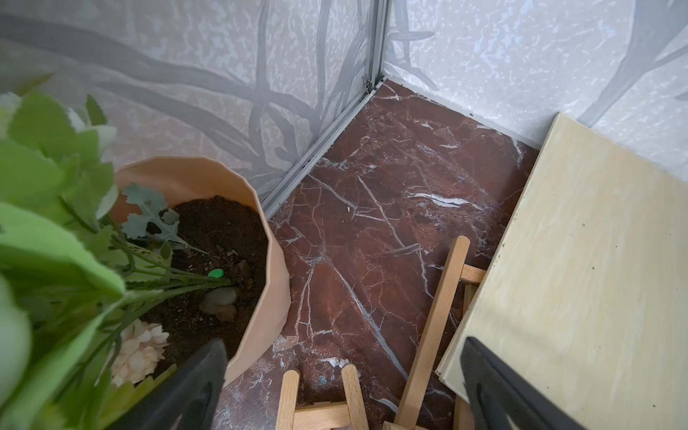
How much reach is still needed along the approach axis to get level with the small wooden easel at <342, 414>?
8.1 cm
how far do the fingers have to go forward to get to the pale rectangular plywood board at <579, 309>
15.2 cm
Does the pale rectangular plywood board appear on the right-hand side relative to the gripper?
yes
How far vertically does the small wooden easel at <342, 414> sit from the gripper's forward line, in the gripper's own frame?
down: 21.6 cm
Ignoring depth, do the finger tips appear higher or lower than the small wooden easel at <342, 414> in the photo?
higher
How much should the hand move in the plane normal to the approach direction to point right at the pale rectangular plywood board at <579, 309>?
right: 29.2 cm and down: 14.5 cm
